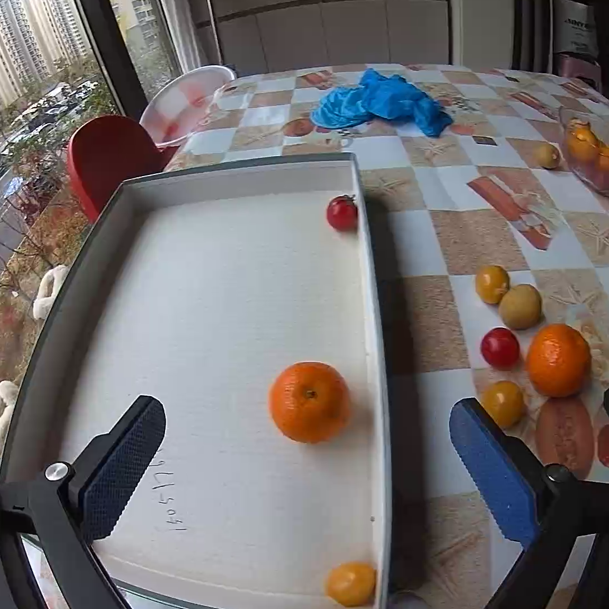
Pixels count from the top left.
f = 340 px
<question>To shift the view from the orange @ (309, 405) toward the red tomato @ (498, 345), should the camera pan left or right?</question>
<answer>right</answer>
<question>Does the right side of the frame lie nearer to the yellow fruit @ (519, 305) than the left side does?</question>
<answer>yes</answer>
